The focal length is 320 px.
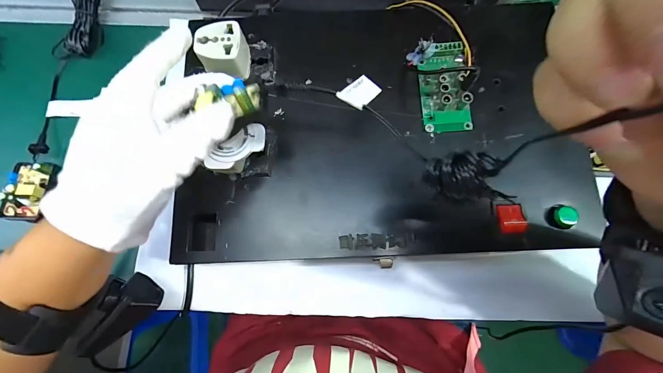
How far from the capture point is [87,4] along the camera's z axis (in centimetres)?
35.9

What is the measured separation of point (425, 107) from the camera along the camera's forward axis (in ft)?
0.901

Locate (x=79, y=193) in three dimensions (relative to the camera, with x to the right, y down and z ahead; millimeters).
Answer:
(-138, 4, 174)

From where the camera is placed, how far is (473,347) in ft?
1.426

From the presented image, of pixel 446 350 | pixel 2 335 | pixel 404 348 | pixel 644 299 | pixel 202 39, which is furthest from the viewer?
pixel 446 350

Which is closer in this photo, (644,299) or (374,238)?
(644,299)

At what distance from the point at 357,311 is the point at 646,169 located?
9.26 inches

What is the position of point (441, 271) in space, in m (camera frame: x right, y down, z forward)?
(0.105, 0.082, 0.305)

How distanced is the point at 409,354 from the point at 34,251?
34.3cm

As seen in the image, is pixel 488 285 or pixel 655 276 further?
pixel 488 285

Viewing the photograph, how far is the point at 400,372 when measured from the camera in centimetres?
25.1

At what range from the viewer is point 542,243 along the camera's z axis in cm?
30.0

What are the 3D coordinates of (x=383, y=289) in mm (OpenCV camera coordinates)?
(49, 97, 299)

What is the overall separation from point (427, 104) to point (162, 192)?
21.6cm

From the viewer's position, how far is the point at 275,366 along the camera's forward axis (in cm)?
24.8

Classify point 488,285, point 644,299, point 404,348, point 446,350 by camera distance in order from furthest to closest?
1. point 446,350
2. point 404,348
3. point 488,285
4. point 644,299

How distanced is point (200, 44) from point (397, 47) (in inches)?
6.76

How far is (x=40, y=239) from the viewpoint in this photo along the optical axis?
0.610 ft

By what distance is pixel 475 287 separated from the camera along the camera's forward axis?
29.1 centimetres

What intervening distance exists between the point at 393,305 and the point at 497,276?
98 mm

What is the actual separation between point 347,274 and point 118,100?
22.9 cm

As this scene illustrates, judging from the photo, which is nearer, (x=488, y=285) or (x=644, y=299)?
(x=644, y=299)

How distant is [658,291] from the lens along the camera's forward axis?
0.116m
